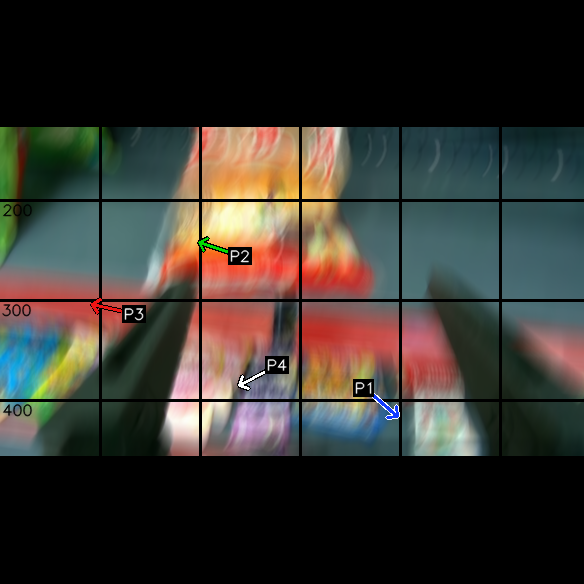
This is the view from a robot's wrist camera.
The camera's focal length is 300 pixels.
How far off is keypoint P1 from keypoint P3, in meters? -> 0.554
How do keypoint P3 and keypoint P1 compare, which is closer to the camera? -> keypoint P3
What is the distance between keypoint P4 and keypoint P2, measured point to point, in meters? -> 0.438
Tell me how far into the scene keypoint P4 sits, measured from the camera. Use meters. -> 0.624
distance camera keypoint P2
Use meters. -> 0.255
